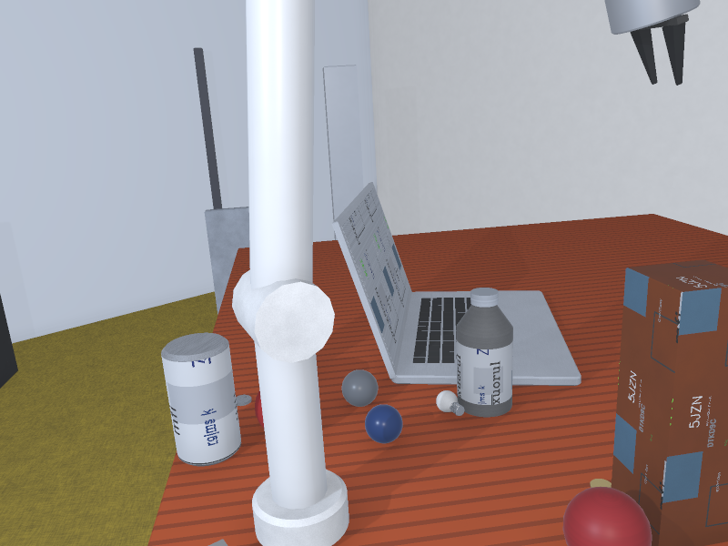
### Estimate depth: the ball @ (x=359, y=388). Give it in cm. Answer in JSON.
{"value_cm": 68.8}

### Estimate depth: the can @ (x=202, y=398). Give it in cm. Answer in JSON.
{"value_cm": 58.6}

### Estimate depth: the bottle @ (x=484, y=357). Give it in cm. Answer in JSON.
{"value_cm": 65.1}

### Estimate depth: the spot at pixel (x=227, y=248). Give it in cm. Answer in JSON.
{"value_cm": 213.0}

